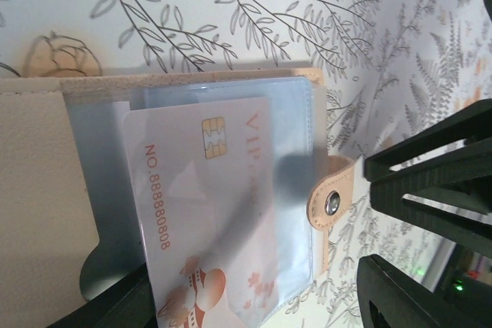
What's the offset between my fingertips and the pale VIP card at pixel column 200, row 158, per axis of my own frame?
Options: left: 1.9 centimetres / down: 3.8 centimetres / forward: 0.2 centimetres | left: 1.9 centimetres / up: 3.8 centimetres / forward: 0.2 centimetres
-> left: 1.9 centimetres / up: 3.8 centimetres / forward: 0.2 centimetres
What's the offset between my fingertips and the tan strap, per axis of my own frame?
Options: left: 2.7 centimetres / up: 1.5 centimetres / forward: 3.1 centimetres | right: 2.7 centimetres / up: 1.5 centimetres / forward: 3.1 centimetres
-> right: 2.7 centimetres / up: 1.5 centimetres / forward: 3.1 centimetres
